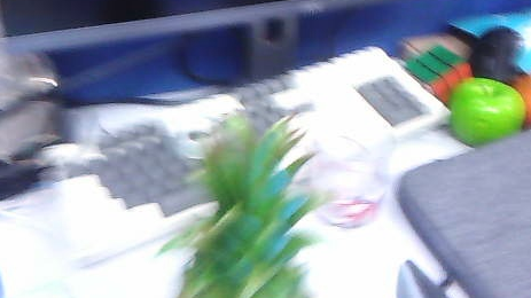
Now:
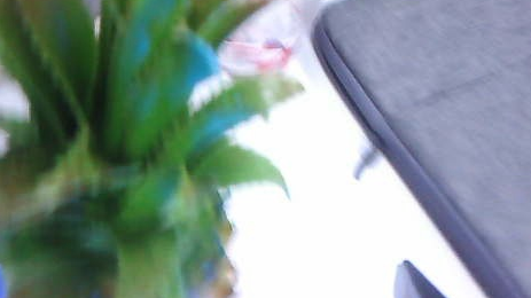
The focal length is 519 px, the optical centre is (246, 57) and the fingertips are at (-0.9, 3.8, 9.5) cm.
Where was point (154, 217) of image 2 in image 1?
[267, 250]
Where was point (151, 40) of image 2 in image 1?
[262, 167]
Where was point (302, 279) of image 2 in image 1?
out of view
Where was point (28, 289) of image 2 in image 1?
[203, 290]
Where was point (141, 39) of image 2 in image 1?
[258, 167]
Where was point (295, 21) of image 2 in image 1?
[375, 182]
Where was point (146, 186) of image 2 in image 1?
[263, 235]
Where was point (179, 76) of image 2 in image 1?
[272, 182]
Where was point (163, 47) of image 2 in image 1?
[267, 170]
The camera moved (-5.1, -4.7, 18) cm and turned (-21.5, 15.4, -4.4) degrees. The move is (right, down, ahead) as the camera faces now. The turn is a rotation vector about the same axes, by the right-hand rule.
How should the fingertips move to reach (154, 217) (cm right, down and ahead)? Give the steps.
Same point in image 1: (267, 250)
Lens distortion: small
Without the rotation = (267, 250) rotated by (21.5, -15.4, 4.4) degrees = (120, 44)
Shift in y = 44 - 217 = -173 px
Pixels from centre = 44 - 57 = -13 px
Depth = (focal length * move down - pixels from centre * move ahead) / shift = (519 * (-4.7) - (-13) * 18) / (-173) = (-2439.3 - (-234)) / (-173) = -2205.3 / (-173) = 12.7 cm
Right of the camera = (x - centre x) * depth / focal length = (154 - 246) * 12.7 / 519 = -2.3 cm
Down from the camera = (y - centre y) * depth / focal length = (217 - 57) * 12.7 / 519 = 3.9 cm
Offset = (right, down, depth) - fingertips = (-2.3, 3.9, 12.7) - (-0.9, 3.8, 9.5) = (-1.4, 0.1, 3.2) cm
Would the fingertips close on that exact spot? no
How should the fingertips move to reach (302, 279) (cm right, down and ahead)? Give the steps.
Same point in image 1: out of view, so can't triangulate
Depth by eye: about 28.4 cm
Right of the camera = (x - centre x) * depth / focal length = (302 - 246) * 28.4 / 519 = 3.1 cm
Down from the camera = (y - centre y) * depth / focal length = (279 - 57) * 28.4 / 519 = 12.1 cm
Offset = (right, down, depth) - fingertips = (3.1, 12.1, 28.4) - (-0.9, 3.8, 9.5) = (4.0, 8.3, 18.9) cm
Would the fingertips close on that exact spot? no
